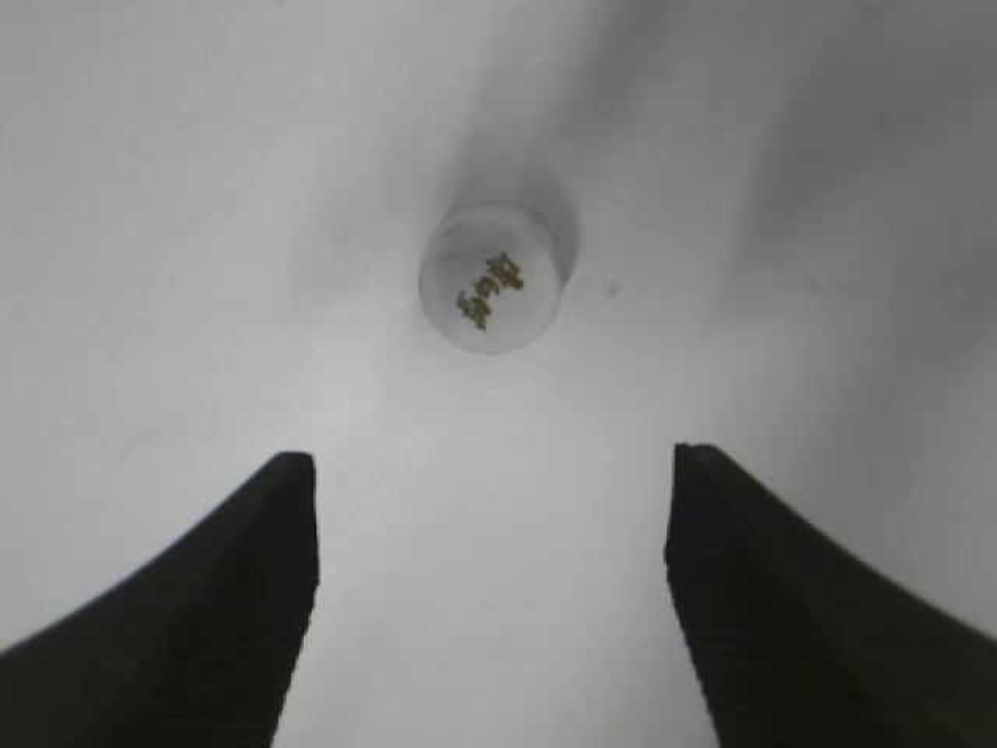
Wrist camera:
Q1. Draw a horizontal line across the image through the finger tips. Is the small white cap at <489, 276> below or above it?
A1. In the image, the small white cap at <489, 276> is above the finger tips.

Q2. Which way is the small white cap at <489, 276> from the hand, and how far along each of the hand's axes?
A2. About 0 mm to the left, 27 mm up and 34 mm forward.

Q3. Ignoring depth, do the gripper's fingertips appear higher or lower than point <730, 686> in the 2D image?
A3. In the 2D image, the gripper's fingertips appear higher than point <730, 686>.

